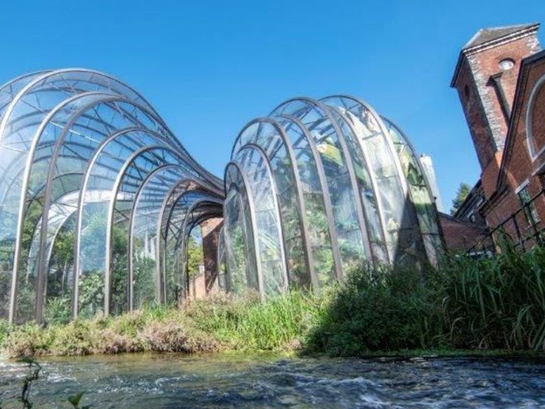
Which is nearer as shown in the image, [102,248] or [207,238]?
[102,248]

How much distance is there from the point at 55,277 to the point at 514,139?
55.4 feet

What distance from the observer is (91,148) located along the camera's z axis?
12.8 m

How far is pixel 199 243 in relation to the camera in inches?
1062

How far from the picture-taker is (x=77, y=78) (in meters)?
12.9

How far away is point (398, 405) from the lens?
8.26ft

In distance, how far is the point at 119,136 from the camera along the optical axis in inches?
546

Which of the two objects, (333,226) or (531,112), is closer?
(333,226)

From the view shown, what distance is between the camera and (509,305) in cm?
548

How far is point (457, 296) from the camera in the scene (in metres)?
5.79

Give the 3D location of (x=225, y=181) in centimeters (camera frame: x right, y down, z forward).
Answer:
(-193, -83, 1477)

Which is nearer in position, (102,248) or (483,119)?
(102,248)

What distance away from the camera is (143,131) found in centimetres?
1514

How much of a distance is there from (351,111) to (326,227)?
3.73 m

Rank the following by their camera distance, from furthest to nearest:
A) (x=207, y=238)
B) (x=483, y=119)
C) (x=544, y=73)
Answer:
(x=207, y=238) > (x=483, y=119) > (x=544, y=73)

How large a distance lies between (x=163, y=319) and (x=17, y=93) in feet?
28.0

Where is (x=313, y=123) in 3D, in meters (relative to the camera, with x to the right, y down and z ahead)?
(0.98, -2.21, 11.53)

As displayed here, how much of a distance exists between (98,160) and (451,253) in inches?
436

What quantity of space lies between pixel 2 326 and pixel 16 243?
237cm

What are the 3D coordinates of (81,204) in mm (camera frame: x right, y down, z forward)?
(-6440, -25, 11925)

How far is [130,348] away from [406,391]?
671cm

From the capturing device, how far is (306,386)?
3.19 m

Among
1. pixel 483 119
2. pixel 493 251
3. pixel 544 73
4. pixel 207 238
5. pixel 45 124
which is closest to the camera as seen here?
pixel 493 251
